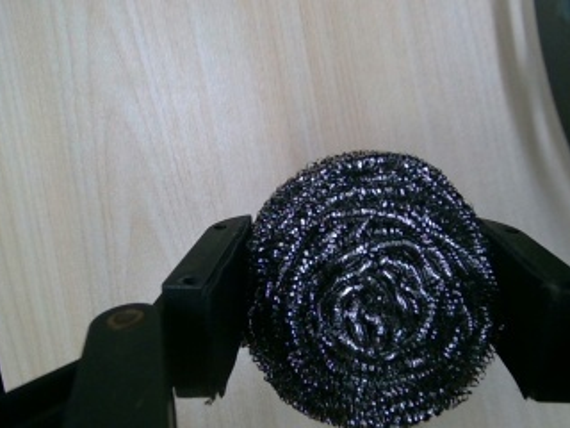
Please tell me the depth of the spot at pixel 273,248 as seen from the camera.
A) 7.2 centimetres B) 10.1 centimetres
A
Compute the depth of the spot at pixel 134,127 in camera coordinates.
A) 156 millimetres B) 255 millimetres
A
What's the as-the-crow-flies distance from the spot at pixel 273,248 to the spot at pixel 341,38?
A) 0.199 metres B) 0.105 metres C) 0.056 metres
B
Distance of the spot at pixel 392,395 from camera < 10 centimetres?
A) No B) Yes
B
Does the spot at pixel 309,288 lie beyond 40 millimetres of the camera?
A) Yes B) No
A
